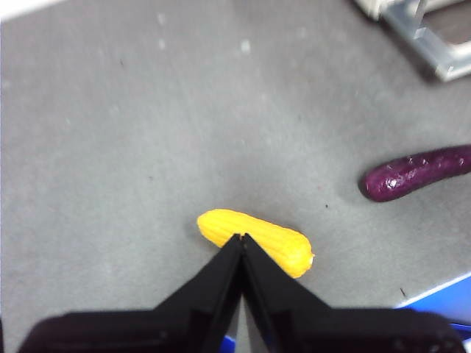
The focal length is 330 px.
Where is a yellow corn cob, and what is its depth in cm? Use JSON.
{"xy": [287, 245], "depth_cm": 34.0}
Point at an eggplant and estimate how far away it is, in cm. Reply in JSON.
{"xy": [396, 178], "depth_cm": 35.9}
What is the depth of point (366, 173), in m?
0.41
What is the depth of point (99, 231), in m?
0.42
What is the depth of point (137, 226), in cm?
42.0
